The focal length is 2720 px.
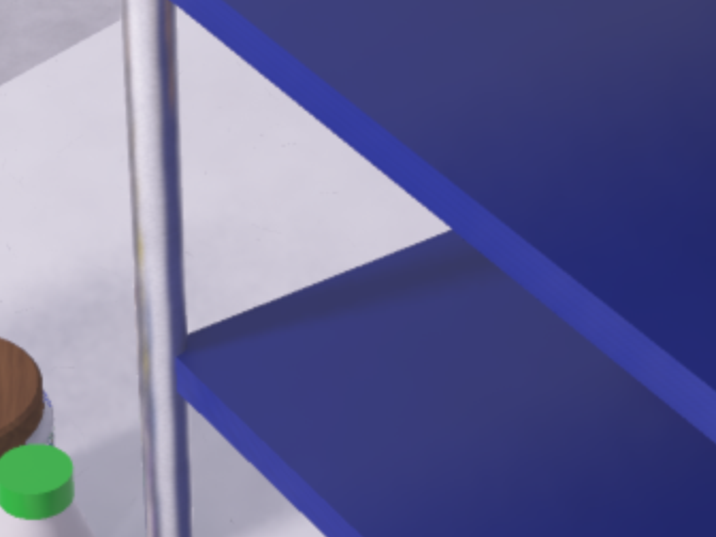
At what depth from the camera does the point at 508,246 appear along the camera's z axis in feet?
2.142

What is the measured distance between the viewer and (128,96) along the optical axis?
2.575ft

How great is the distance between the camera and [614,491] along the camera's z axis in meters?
0.789

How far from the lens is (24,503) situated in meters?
1.044

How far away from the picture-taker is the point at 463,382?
82.9 cm

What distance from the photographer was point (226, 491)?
48.85 inches

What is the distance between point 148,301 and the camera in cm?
82.5

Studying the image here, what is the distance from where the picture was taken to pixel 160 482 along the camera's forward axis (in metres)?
0.866

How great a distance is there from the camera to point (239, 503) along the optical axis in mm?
1234
